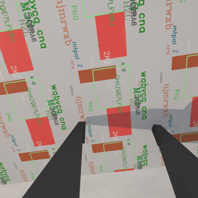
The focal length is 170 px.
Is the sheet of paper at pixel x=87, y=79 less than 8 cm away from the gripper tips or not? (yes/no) Yes.
